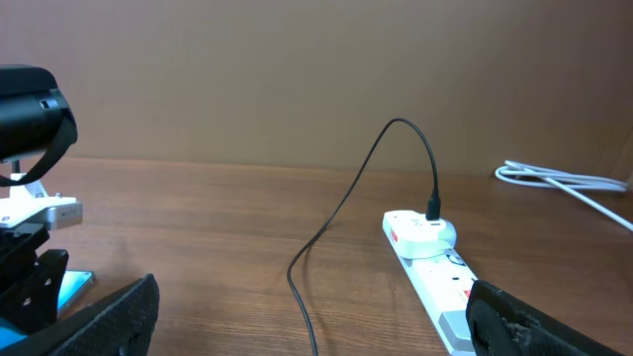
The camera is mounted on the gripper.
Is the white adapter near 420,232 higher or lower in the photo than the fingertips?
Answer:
higher
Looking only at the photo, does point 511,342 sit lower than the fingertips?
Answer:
yes
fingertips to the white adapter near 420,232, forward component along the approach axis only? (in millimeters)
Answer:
223 mm
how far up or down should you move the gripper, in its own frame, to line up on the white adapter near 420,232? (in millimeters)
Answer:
130 mm down
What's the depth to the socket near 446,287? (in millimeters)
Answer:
320 mm
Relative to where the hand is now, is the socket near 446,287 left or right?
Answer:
right
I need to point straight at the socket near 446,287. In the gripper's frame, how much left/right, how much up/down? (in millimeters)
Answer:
132 mm right and 162 mm down
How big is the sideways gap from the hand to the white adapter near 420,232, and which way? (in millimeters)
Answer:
116 mm right
